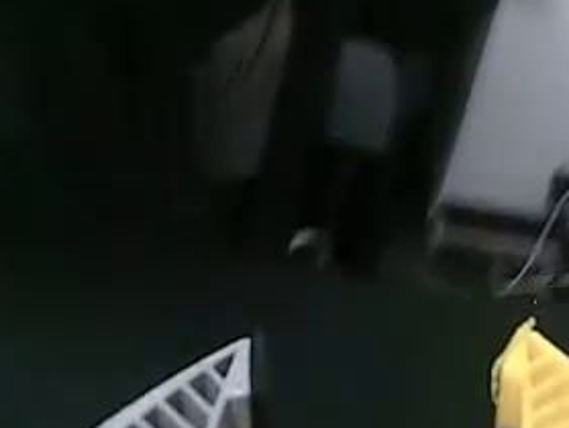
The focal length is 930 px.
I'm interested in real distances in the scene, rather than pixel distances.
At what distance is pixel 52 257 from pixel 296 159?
305mm

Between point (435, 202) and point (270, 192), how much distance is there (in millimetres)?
1036

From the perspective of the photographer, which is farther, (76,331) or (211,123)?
(211,123)

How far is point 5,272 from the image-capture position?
0.47 meters

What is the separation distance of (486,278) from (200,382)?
1.61m

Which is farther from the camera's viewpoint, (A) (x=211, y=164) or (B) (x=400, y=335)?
(A) (x=211, y=164)

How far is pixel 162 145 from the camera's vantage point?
0.69m

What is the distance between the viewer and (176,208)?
2.453 ft

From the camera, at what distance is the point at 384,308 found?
1.640ft

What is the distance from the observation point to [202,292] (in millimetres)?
487

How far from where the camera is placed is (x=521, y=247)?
5.795 ft

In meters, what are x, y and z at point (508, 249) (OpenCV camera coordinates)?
(0.429, 0.068, 1.761)

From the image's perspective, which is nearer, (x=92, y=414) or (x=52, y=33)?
(x=92, y=414)

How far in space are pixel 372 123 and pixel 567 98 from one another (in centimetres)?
85.2

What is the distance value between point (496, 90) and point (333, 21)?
3.527 feet

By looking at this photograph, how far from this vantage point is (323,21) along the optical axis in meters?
0.67

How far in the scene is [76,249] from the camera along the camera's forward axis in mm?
499

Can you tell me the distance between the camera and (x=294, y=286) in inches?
19.79

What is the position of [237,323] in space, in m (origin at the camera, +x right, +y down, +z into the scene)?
(-0.024, 0.055, 0.470)

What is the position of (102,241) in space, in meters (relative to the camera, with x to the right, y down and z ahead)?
(-0.099, 0.015, 0.510)

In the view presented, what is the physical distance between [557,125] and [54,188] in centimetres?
119.3
